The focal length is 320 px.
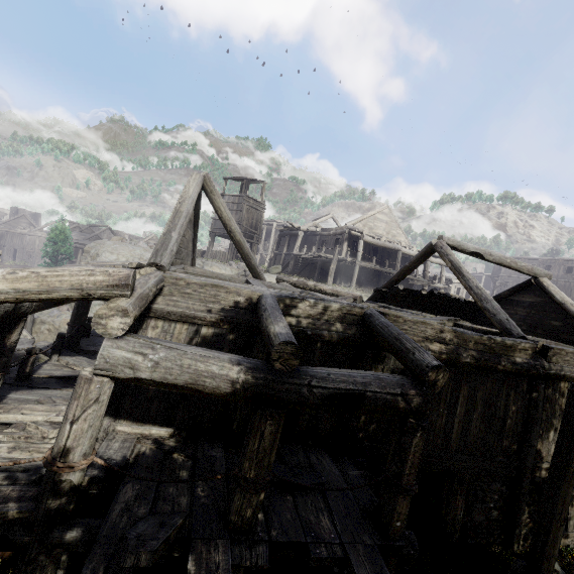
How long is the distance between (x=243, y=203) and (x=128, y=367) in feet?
92.7

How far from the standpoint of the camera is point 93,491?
4539mm

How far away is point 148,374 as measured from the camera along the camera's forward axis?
12.8 ft

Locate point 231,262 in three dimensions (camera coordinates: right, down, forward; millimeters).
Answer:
(-4536, -1967, 26465)

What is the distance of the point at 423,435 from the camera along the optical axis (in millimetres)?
4713

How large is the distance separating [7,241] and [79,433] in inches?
2682

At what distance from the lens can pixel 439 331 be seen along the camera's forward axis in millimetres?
7385

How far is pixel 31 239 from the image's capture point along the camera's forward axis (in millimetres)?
52760

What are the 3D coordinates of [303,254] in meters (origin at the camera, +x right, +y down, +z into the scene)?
(1.53, -3.02, 30.51)

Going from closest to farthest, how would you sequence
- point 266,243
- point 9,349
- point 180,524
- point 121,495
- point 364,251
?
point 180,524, point 121,495, point 9,349, point 364,251, point 266,243

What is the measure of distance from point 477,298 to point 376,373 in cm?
688

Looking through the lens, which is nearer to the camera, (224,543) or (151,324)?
(224,543)

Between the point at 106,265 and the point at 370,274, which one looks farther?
the point at 370,274

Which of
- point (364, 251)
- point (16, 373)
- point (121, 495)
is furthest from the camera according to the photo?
point (364, 251)

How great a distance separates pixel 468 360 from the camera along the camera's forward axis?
24.4 ft

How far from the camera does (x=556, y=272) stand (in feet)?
141

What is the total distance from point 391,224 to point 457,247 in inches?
796

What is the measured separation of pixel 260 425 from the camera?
4259mm

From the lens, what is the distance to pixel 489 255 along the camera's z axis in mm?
12848

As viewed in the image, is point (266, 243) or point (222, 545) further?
point (266, 243)

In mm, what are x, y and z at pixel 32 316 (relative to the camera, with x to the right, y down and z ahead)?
(-12966, 1500, 16376)

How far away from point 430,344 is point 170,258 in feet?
19.7

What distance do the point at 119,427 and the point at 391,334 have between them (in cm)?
524
